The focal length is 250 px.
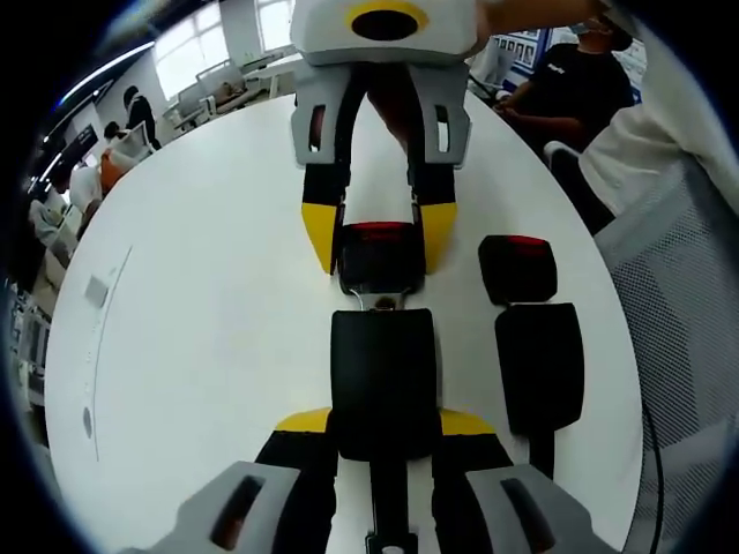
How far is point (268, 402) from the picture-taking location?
0.124 metres

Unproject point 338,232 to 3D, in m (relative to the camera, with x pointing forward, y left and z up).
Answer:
(0.145, 0.026, 0.038)

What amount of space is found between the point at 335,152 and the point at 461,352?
13.5 cm

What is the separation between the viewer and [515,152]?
0.819 feet

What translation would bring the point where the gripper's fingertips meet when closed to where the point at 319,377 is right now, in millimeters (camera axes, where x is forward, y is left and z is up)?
(17, 40, 11)

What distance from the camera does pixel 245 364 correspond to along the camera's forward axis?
13.4cm

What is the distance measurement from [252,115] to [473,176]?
439mm

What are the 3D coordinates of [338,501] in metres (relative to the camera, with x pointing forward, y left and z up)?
(0.099, 0.024, -0.114)

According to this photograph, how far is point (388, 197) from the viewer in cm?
19.8

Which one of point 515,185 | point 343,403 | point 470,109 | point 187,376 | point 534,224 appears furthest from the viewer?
point 470,109

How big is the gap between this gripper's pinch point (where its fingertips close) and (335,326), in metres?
0.051

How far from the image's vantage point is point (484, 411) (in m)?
0.121

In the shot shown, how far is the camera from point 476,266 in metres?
0.166

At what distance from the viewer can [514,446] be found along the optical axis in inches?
4.32

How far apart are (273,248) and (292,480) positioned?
0.163m

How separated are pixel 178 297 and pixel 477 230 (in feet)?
0.841

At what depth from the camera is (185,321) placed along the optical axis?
14.6cm

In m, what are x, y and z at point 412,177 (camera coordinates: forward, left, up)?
(0.125, -0.017, 0.066)

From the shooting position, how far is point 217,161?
0.255 m

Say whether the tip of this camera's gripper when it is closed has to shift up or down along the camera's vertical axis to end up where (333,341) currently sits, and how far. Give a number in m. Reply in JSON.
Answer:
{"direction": "up", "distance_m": 0.036}

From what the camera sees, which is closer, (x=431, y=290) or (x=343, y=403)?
(x=343, y=403)

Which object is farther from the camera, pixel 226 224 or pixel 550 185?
pixel 550 185

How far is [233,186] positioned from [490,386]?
302mm

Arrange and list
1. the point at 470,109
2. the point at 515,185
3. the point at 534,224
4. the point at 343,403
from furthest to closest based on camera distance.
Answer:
the point at 470,109 > the point at 515,185 > the point at 534,224 > the point at 343,403

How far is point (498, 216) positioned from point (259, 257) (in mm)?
201

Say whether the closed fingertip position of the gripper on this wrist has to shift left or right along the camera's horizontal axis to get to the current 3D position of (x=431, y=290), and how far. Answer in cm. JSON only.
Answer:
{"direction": "right", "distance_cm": 2.8}

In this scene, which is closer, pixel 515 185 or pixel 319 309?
pixel 319 309
